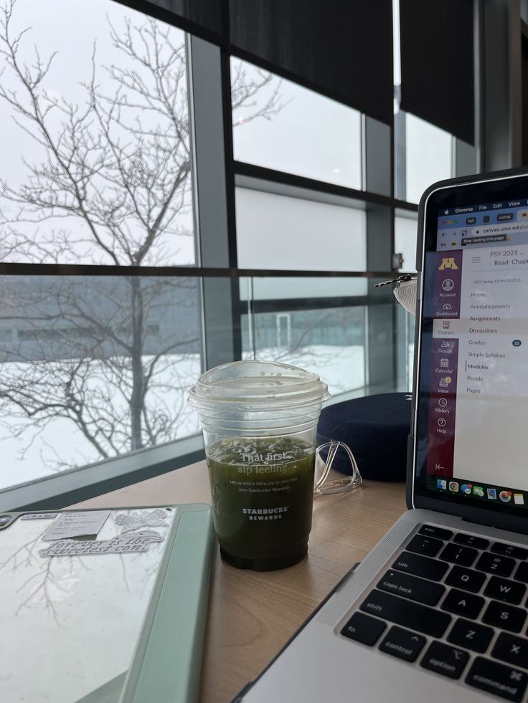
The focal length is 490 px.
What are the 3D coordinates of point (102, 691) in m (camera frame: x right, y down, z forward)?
(-0.09, 0.19, 0.27)

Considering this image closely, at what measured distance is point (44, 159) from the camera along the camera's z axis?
1359 mm

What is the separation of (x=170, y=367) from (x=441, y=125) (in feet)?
6.65

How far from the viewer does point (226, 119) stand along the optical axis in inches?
60.9

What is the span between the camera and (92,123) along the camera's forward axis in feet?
4.85

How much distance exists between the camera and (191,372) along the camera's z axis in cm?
167

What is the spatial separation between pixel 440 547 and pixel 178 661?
203 mm

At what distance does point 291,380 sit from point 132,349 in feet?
3.88

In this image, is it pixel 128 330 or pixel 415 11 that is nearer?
pixel 128 330

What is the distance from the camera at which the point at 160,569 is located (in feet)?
1.28

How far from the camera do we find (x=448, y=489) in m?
0.43

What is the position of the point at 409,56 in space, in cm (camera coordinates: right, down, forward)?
(70, -141, 237)

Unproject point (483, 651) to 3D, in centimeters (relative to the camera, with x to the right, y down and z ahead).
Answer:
(12, 17, 27)

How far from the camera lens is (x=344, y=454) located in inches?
24.1

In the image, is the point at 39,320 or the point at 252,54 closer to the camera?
the point at 39,320

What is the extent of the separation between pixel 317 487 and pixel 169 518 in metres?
0.19

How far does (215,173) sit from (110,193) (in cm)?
33

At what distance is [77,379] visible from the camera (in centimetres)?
145

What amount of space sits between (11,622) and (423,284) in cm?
41

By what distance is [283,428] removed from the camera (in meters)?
0.43

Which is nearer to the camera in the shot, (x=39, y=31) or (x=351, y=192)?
(x=39, y=31)

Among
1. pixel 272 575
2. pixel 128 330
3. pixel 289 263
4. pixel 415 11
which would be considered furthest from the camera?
pixel 415 11

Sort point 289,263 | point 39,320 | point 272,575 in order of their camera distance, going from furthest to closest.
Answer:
1. point 289,263
2. point 39,320
3. point 272,575
